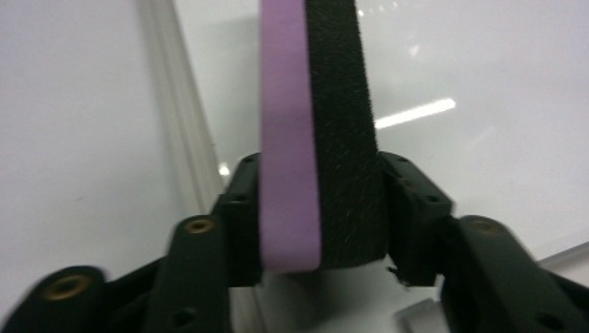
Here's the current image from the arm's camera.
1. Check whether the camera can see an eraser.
Yes.
